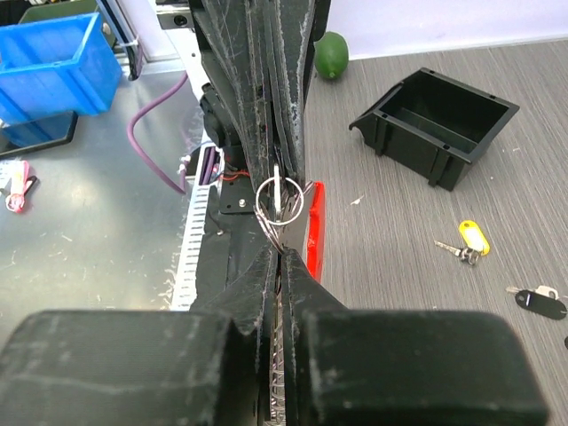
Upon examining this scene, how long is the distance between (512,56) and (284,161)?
26.05 inches

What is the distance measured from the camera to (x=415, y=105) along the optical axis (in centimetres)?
54.1

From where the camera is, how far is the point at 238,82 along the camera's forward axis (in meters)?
0.117

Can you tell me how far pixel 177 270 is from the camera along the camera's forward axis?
17.92 inches

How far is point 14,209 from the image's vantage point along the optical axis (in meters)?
0.538

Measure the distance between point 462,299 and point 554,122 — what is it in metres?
0.328

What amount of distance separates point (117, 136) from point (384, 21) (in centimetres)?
54.1

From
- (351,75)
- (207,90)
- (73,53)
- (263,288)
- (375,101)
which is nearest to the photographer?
(263,288)

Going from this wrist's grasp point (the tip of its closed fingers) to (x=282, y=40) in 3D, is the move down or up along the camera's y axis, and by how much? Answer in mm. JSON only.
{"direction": "up", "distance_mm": 75}

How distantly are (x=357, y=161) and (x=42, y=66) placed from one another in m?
0.525

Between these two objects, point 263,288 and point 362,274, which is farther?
point 362,274

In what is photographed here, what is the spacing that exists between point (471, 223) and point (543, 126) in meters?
0.215

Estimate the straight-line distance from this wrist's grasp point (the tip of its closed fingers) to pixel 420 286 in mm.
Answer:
311

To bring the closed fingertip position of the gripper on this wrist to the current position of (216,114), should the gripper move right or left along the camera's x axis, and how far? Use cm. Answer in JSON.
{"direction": "left", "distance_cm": 7.8}

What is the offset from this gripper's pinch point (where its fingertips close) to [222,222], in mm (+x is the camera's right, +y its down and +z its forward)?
(-85, -4, 336)

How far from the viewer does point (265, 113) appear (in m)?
0.122

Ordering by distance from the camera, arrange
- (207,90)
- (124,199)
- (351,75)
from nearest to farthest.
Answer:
(207,90), (124,199), (351,75)

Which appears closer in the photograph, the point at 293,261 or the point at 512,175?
the point at 293,261

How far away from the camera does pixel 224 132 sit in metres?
0.427

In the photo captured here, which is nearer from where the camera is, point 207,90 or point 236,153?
point 207,90

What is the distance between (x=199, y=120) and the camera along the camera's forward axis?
0.605 metres

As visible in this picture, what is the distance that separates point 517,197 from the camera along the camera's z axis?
0.451m

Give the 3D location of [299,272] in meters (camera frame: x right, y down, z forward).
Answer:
(0.005, 0.019, 0.111)

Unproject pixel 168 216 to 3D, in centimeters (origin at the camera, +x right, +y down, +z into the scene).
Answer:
(-17.0, 0.6, 50.3)

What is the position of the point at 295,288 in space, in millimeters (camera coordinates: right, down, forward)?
(3, 20, 93)

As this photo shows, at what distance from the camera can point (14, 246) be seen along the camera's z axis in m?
0.508
